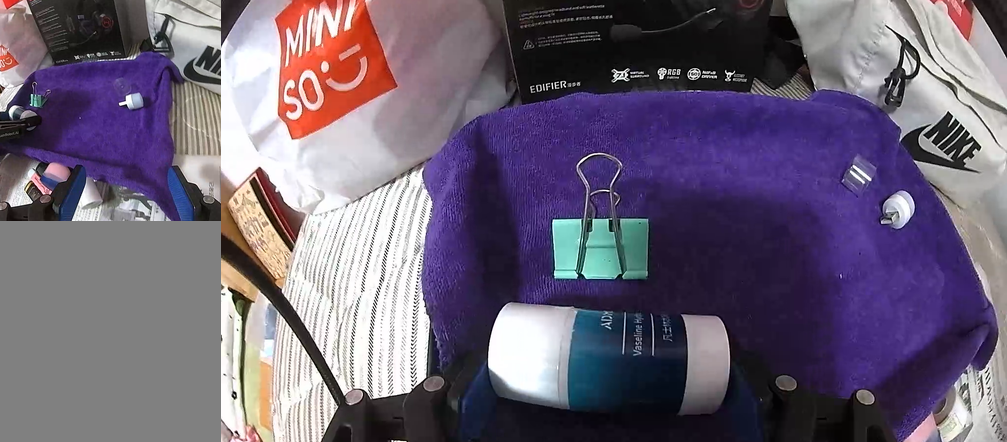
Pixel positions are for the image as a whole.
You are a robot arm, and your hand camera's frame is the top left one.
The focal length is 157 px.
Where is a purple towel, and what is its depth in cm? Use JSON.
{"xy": [103, 132], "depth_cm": 23.0}
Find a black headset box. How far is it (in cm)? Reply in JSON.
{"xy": [83, 21], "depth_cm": 27.9}
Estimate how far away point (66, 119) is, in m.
0.26
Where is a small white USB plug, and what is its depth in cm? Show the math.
Location: (133, 102)
Edge pixels: (118, 104), (143, 100)
Apparent span = √((143 − 118)² + (104 − 100)²) = 25 px
Actual span ≈ 3.8 cm
Depth = focal length × actual span ÷ apparent span = 157 × 3.8 ÷ 25 = 23.9 cm
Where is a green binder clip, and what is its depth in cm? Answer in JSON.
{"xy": [38, 100], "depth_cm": 29.3}
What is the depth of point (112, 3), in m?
0.24
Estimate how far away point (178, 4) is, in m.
0.18
